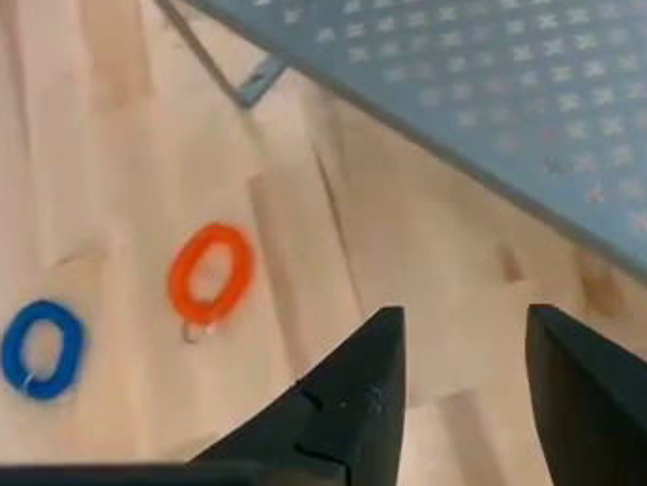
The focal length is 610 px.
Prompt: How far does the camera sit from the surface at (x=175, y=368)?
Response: 35.1cm

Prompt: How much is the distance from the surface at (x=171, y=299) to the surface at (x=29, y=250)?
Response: 10.1cm

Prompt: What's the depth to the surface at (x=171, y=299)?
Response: 36.2cm

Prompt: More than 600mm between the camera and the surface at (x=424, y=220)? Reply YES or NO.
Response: NO

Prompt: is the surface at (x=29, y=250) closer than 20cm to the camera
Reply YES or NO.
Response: NO

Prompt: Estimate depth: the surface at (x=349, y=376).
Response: 7.8cm

